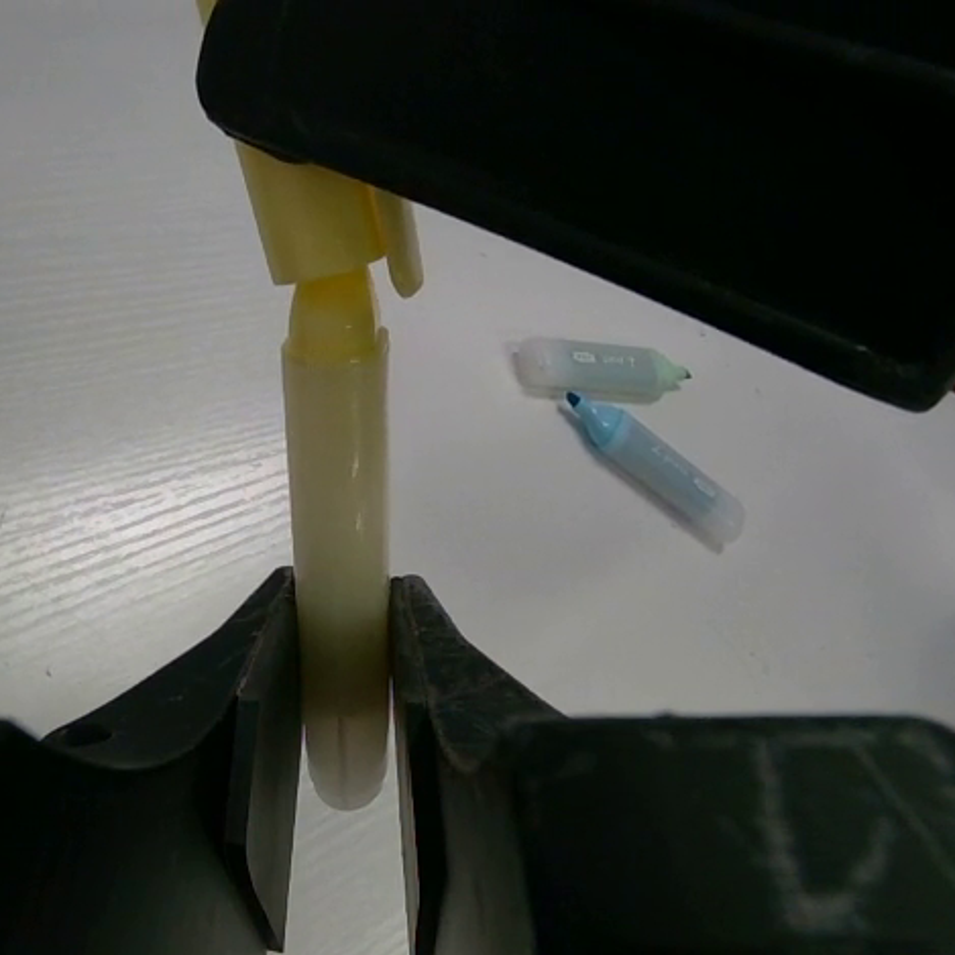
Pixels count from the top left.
How far away does the blue marker sit from the point where this was shot? No need to be exact.
35 cm.

which way to nudge the arm for the blue marker, left or right
Right.

